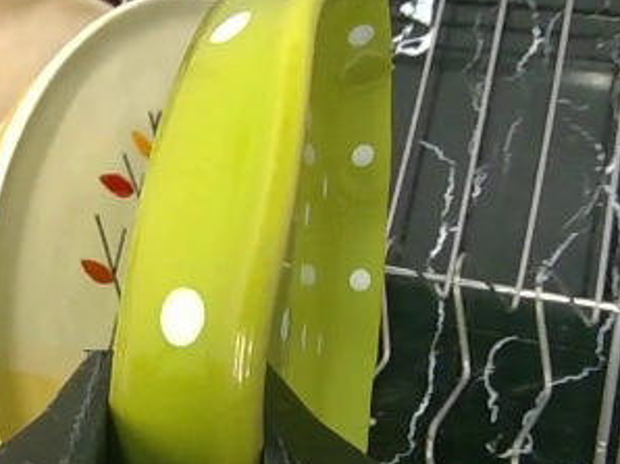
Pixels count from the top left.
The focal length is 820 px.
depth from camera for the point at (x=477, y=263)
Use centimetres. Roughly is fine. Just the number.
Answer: 40
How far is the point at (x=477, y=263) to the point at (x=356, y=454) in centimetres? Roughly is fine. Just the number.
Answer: 31
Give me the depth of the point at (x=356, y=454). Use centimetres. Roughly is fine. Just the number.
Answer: 10
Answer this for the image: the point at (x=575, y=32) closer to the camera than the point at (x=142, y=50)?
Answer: no
